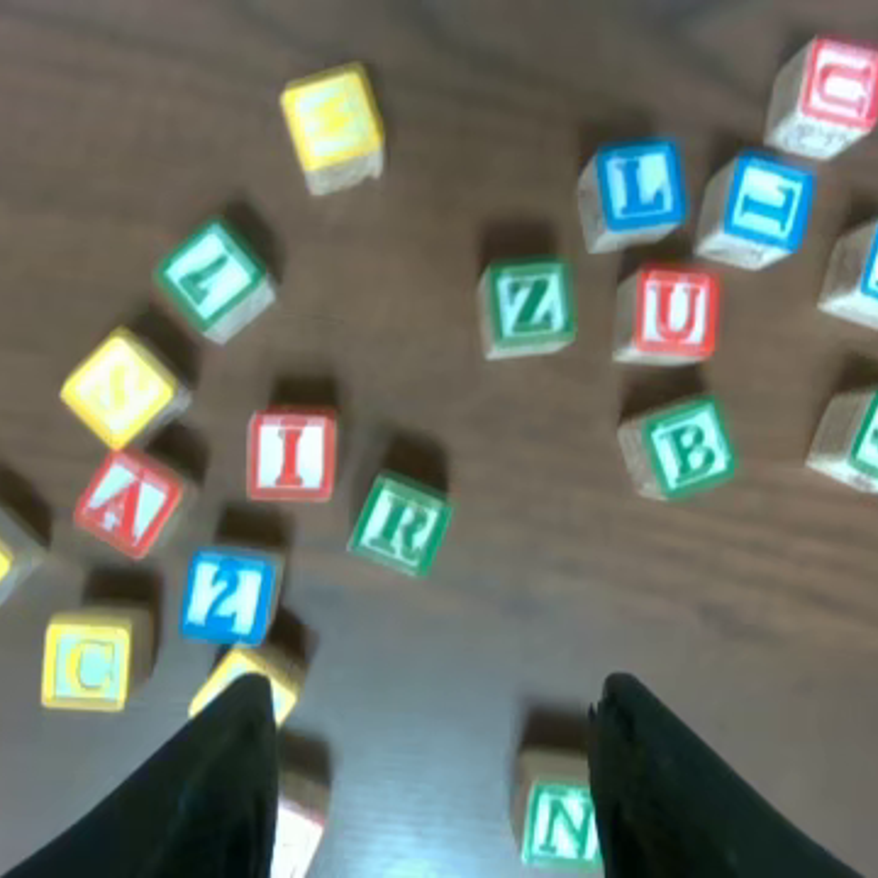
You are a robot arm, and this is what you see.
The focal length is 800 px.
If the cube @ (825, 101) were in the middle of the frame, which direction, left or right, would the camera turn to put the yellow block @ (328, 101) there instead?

Left.

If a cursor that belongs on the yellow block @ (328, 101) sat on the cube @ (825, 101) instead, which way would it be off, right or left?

Right.

